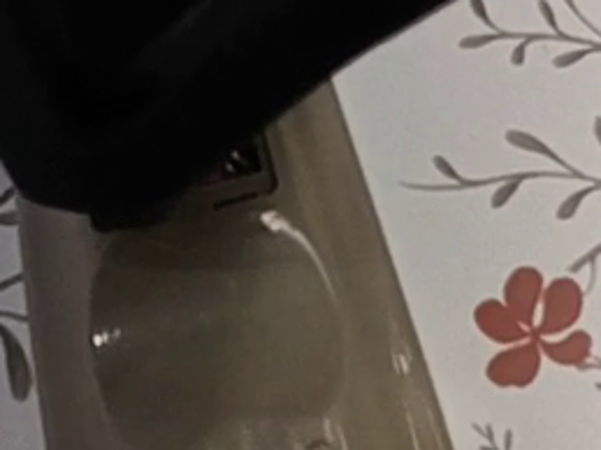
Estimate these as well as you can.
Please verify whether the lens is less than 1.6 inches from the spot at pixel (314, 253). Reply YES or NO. NO
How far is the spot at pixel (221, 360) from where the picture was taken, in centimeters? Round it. Approximately 9 centimeters.
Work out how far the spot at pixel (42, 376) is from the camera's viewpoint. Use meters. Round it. Somewhere near 0.09 meters.
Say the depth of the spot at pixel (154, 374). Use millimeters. Close to 88 millimeters.
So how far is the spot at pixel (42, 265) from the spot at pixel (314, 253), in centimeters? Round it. The distance is about 3 centimeters.
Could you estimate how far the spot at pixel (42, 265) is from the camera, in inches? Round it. 4 inches, roughly.
